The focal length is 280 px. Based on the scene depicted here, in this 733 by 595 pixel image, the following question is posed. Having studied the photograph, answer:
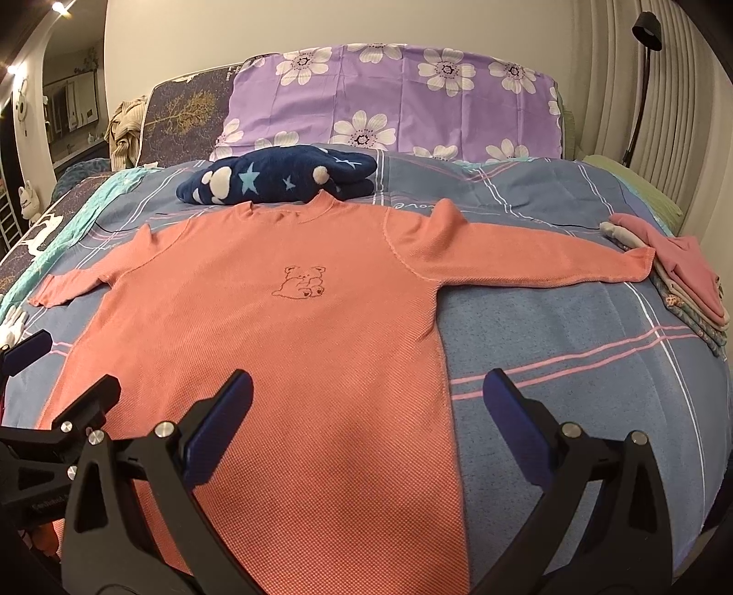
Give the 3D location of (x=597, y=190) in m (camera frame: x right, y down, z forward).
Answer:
(0.627, -0.273, 0.541)

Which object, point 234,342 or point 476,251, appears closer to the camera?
point 234,342

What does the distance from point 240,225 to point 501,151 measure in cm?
101.1

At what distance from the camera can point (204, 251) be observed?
0.31 metres

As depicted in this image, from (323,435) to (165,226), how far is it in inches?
17.31

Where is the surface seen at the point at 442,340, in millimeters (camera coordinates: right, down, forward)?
(59, 40, 215)

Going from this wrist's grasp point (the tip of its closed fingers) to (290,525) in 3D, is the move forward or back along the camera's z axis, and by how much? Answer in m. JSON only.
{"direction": "back", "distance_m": 0.023}

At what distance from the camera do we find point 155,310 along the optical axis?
22.5cm

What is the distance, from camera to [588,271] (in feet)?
0.83

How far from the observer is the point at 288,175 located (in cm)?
39.5

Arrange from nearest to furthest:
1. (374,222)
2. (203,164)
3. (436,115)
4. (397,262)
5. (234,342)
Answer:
1. (234,342)
2. (397,262)
3. (374,222)
4. (203,164)
5. (436,115)

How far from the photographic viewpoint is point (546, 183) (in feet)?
1.96

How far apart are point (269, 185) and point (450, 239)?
29.7 centimetres

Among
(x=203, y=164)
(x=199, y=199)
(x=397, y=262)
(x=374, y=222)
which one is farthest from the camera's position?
(x=203, y=164)

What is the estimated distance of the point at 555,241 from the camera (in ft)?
1.00

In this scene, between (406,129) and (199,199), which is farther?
(406,129)

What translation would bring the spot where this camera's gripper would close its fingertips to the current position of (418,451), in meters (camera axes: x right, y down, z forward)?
(0.029, 0.058, 0.013)

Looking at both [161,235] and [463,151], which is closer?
[161,235]

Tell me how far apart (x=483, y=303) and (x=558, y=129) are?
1193 millimetres

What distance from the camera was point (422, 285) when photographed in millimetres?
247

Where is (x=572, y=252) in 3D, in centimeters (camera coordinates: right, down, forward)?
(26.0, -4.8, 28.6)

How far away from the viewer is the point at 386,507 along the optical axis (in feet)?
0.39

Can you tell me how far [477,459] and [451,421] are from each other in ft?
0.10

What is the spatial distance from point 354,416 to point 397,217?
26.5cm

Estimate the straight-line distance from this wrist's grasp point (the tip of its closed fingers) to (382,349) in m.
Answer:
0.07

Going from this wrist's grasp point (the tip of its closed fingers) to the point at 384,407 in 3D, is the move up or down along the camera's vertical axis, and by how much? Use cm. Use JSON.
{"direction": "down", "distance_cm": 3.8}

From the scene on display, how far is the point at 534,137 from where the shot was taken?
0.89 meters
